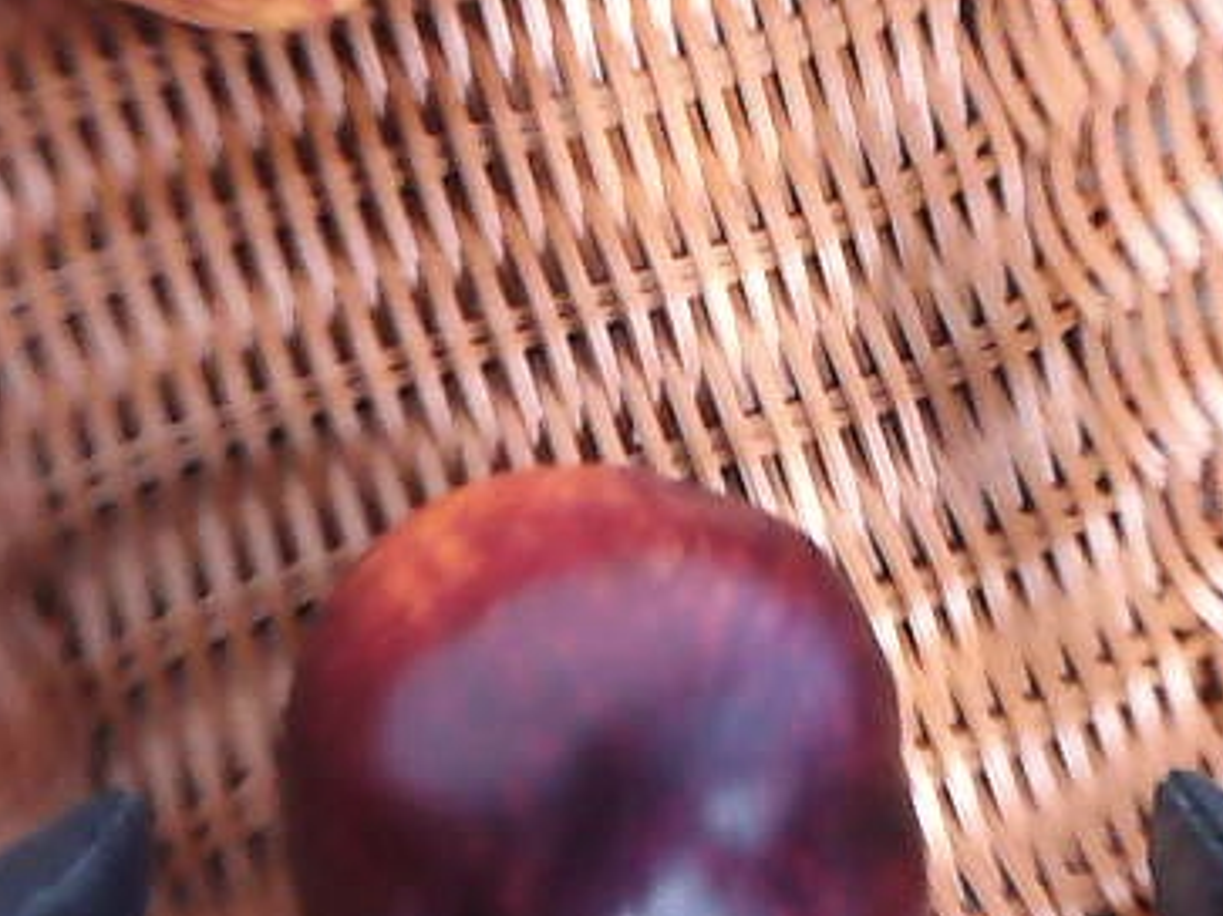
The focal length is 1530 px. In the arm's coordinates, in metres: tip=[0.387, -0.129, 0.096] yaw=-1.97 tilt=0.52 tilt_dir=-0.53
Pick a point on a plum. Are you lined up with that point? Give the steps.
Plum: at (604, 803)
Going straight down, the gripper lands at: (666, 822)
Error right in the picture ≈ -0.005 m
Error up in the picture ≈ 0.002 m
Picture right, in the arm's axes = (cos(yaw), sin(yaw)) = (cos(-1.97), sin(-1.97)) = (-0.389, -0.921)
Picture up, in the arm's axes = (-sin(yaw), cos(yaw)) = (0.921, -0.389)
Move = error right × picture right + error up × picture up = -0.005 × (-0.389, -0.921) + 0.002 × (0.921, -0.389) = (0.004, 0.004) m
Target = tip + move = (0.387, -0.129) + (0.004, 0.004) = (0.391, -0.125) m
Length of the move = √(0.004² + 0.004²) = 0.006 m
Lined up (within 0.02 m)? 0.006 < 0.02, so yes
